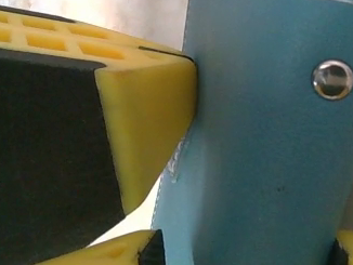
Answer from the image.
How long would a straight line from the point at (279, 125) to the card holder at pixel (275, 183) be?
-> 11 mm.
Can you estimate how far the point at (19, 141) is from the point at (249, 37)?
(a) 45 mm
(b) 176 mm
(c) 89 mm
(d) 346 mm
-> a
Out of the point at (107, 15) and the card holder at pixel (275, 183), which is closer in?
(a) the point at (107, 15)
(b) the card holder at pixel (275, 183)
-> b
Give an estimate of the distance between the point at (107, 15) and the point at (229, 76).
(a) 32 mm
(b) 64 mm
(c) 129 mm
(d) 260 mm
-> c
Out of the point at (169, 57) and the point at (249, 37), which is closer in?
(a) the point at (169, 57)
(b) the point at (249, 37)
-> b
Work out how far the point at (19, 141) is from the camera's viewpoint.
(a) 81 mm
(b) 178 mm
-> a
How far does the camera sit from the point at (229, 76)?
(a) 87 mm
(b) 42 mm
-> a
